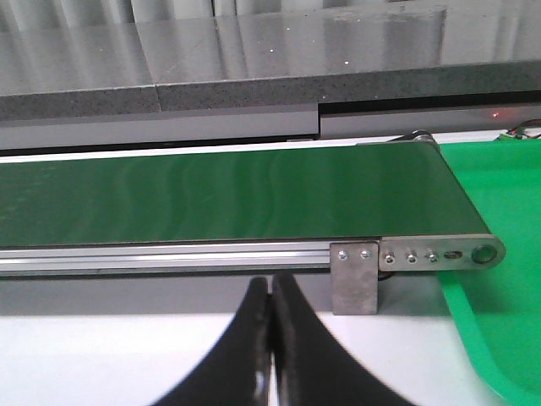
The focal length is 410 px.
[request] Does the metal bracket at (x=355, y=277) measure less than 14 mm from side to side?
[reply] No.
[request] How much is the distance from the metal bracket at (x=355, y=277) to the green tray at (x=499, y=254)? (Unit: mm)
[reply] 94 mm.
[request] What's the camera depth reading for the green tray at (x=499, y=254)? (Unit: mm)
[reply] 273 mm.
